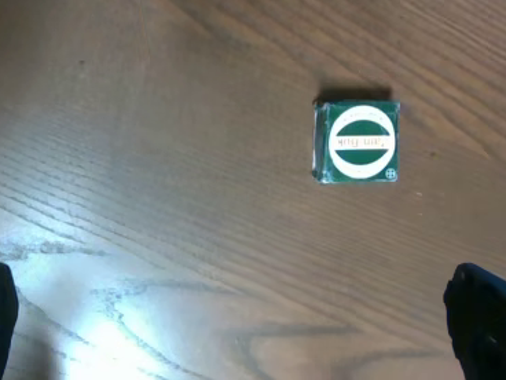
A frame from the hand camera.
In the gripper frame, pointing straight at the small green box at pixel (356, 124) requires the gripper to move down.
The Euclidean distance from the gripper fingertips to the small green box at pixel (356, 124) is 270 mm.
